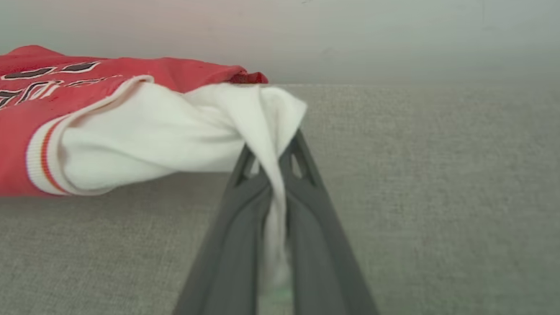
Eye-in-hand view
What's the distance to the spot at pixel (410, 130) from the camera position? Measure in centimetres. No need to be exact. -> Depth: 22 cm.
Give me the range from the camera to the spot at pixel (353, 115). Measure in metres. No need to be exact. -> Looks like 0.23 m.
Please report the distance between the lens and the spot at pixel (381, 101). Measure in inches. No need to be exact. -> 9 in.
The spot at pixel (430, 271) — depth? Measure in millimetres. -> Roughly 166 mm from the viewpoint.
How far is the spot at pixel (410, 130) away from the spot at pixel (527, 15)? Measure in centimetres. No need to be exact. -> Roughly 22 cm.
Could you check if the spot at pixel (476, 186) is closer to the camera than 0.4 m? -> Yes
